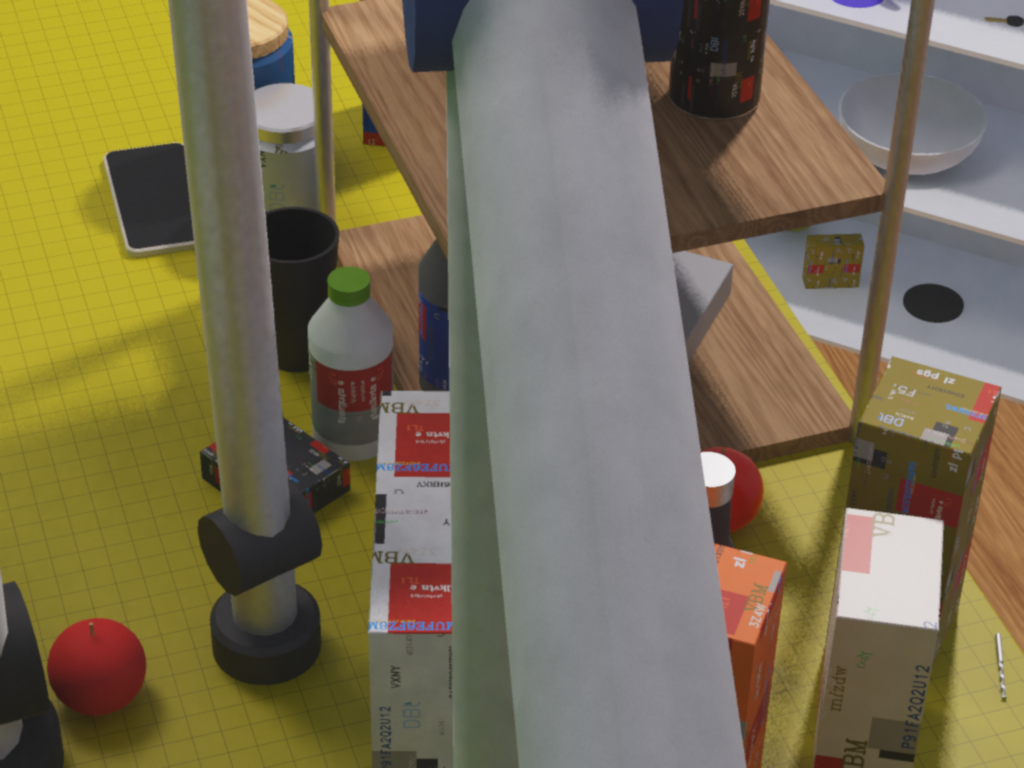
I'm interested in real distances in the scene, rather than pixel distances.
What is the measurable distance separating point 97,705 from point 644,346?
0.78m

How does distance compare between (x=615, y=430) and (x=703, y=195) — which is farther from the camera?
(x=703, y=195)

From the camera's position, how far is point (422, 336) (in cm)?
176.5

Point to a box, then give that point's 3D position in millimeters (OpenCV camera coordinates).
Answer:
(412, 585), at (-60, 121, 1442)

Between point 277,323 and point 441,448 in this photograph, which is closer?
point 441,448

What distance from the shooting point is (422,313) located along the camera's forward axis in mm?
1751

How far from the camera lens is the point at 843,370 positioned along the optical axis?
3.31 metres

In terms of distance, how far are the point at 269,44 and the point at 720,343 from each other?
438mm

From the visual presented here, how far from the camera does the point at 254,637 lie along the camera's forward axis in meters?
1.57

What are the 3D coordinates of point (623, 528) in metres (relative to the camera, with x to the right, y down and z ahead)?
(0.038, 0.049, 0.810)

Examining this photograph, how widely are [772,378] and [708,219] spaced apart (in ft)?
0.78

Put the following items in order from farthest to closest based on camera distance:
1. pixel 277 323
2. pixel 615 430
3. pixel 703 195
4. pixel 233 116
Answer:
1. pixel 277 323
2. pixel 703 195
3. pixel 233 116
4. pixel 615 430

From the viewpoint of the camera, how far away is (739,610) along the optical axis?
4.482 ft

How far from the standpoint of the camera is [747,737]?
1.41 m

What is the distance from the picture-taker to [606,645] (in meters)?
0.79

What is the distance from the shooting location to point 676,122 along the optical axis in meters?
1.71

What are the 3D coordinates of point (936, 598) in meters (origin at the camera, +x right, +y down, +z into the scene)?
(0.253, 0.128, 1.431)

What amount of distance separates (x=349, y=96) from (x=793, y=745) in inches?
32.43
